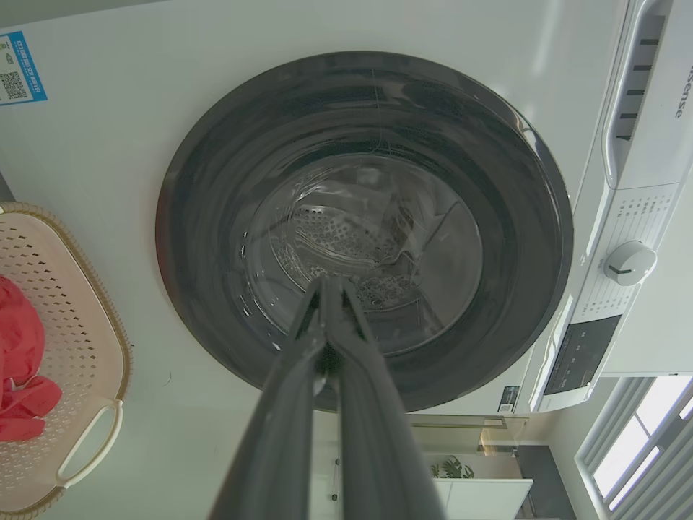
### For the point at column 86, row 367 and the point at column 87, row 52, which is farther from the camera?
The point at column 86, row 367

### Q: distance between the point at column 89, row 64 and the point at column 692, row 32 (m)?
0.604 meters

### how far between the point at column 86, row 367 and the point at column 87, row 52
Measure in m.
0.387 meters

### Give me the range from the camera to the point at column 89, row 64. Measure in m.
0.356 meters

